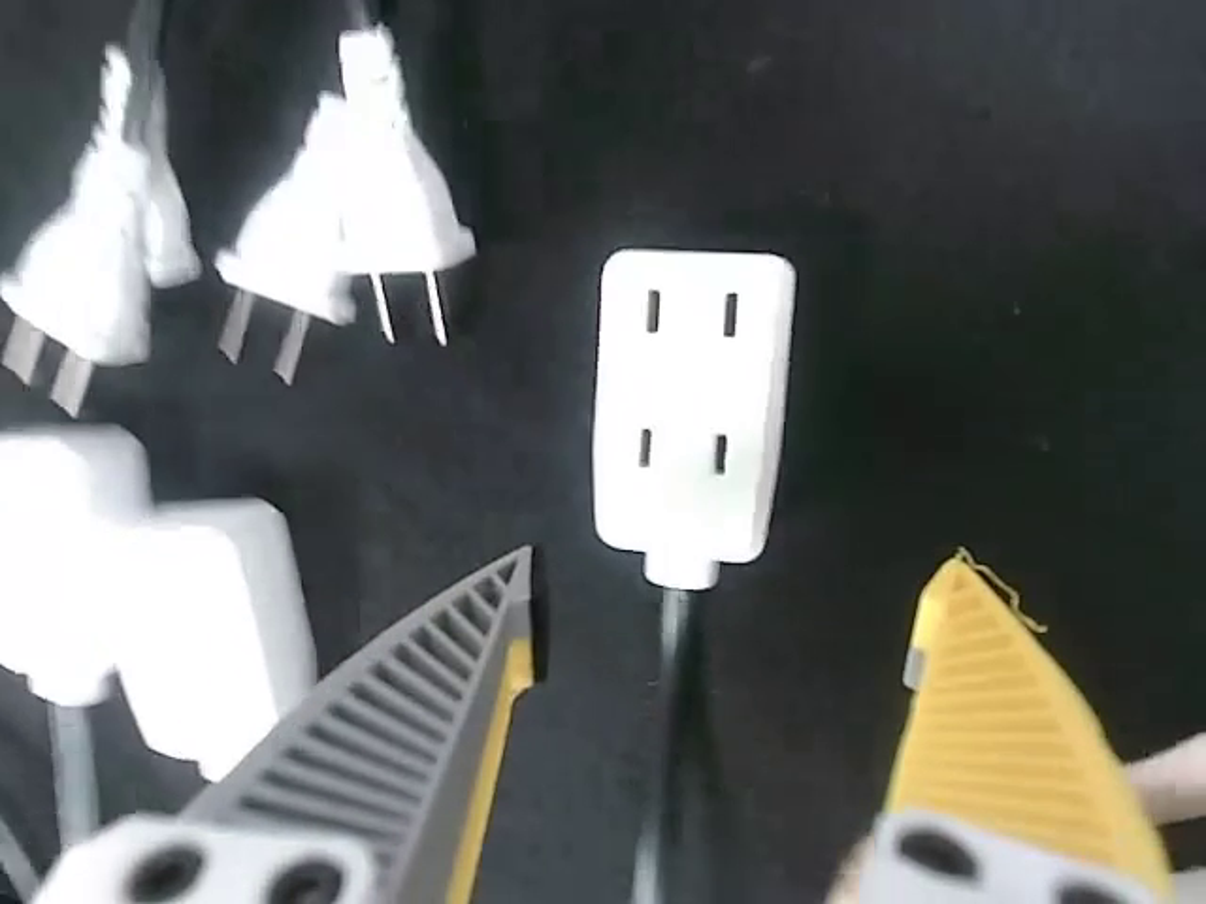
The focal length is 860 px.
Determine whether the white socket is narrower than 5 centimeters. Yes.
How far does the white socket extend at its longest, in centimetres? Around 5.7 centimeters.
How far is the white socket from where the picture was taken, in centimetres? Around 13.6 centimeters.
